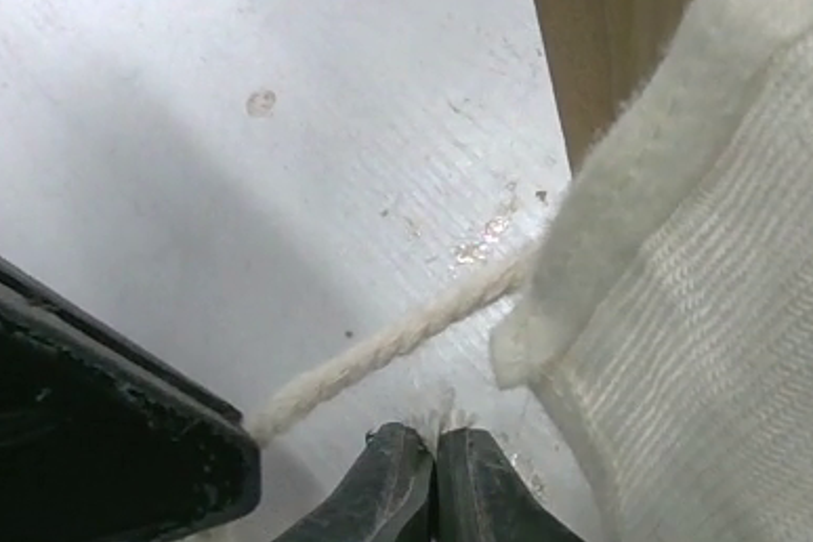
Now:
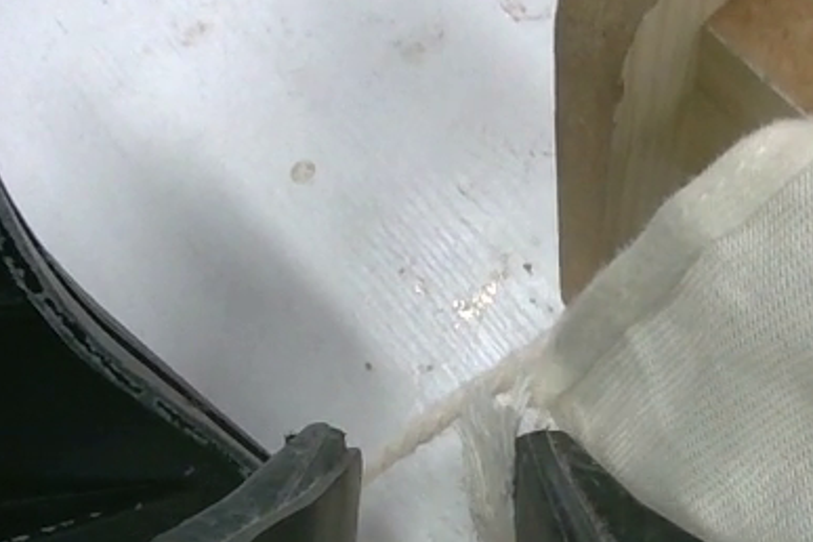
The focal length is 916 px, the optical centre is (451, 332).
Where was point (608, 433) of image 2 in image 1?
[623, 416]
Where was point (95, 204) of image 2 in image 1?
[22, 164]
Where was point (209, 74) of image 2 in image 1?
out of view
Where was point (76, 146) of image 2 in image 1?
out of view
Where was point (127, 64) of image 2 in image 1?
out of view
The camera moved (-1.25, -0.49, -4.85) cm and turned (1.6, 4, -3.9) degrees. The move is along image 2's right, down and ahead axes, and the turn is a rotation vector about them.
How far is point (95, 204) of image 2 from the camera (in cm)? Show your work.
In image 1: (22, 164)
Lens distortion: small
Corrected for the turn = (22, 164) rotated by (-1.6, -4, 3.9) degrees = (-44, 153)
Shift in x = -44 − 95 = -139 px
Pixels from centre = -44 − 451 = -495 px
Depth = (focal length × move right − pixels from centre × move ahead) / shift = (916 × (-1.25) − (-495) × (-4.85)) / (-139) = (-1145 − 2400.75) / (-139) = -3545.75 / (-139) = 25.5 cm
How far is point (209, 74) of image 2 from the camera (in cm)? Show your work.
In image 1: out of view, so can't triangulate
Estimated depth ≈ 26.2 cm
